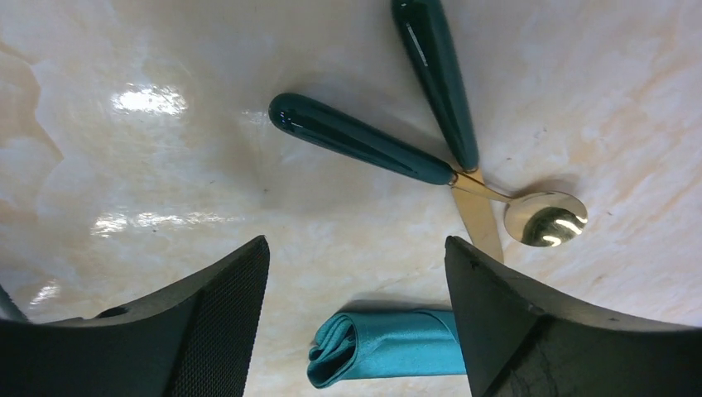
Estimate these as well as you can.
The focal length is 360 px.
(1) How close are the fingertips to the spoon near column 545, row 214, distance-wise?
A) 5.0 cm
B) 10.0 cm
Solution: B) 10.0 cm
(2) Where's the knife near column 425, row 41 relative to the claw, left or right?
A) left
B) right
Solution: B) right
